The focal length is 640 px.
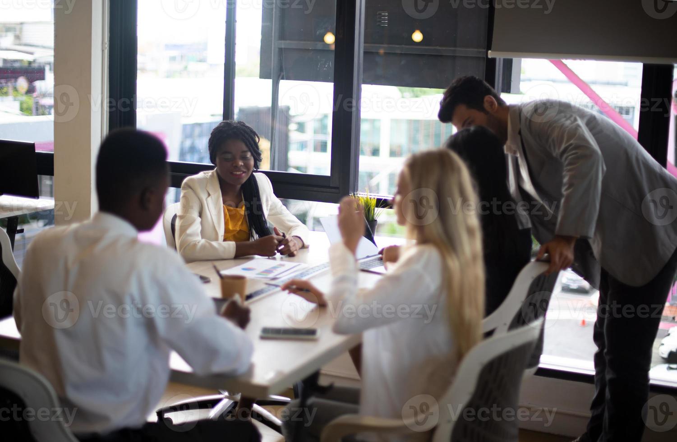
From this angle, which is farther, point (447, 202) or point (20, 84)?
point (20, 84)

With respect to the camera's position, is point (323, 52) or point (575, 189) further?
point (323, 52)

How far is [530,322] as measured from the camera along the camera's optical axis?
2.16m

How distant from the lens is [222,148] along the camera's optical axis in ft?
9.86

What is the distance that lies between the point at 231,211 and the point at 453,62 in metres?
1.40

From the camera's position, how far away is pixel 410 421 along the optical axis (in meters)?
1.45

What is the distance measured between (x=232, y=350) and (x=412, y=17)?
99.0 inches

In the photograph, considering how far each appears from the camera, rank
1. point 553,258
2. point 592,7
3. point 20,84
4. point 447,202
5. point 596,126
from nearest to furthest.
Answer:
point 447,202
point 553,258
point 596,126
point 592,7
point 20,84

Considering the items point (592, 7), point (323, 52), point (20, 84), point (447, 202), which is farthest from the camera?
point (20, 84)

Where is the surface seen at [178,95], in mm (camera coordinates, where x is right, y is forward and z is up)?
(-982, 3898, 771)

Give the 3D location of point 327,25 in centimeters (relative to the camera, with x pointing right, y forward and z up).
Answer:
(-6, 354, 109)

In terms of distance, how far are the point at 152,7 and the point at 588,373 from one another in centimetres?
325

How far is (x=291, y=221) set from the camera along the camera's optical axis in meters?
3.11

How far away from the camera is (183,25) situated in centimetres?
386

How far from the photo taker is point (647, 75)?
9.82ft

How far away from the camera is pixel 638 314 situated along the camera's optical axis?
7.99 ft

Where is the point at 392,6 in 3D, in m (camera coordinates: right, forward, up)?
(0.29, 3.42, 1.15)

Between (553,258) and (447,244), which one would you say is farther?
(553,258)

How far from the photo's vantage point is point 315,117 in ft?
11.8

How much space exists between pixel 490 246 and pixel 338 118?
1.65 meters

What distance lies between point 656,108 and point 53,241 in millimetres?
2724

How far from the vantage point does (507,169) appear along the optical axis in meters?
2.60

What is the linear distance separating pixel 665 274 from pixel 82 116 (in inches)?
127
